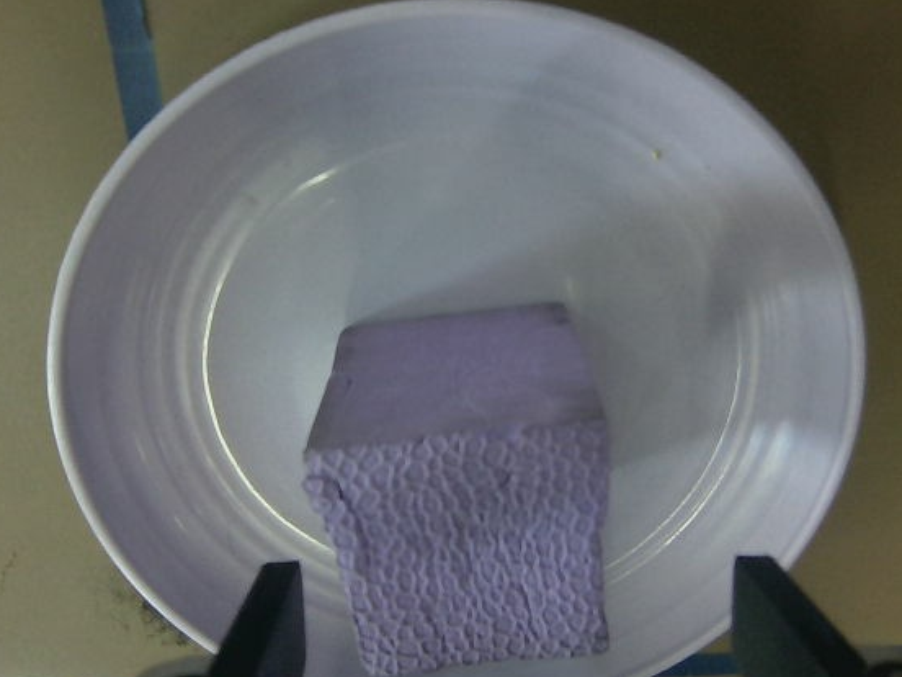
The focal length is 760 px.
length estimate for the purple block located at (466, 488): 8 centimeters
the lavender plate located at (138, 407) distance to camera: 20 centimeters
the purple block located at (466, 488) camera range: 15 centimeters
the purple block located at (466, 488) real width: 6 centimeters
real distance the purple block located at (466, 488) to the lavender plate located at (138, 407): 10 centimeters
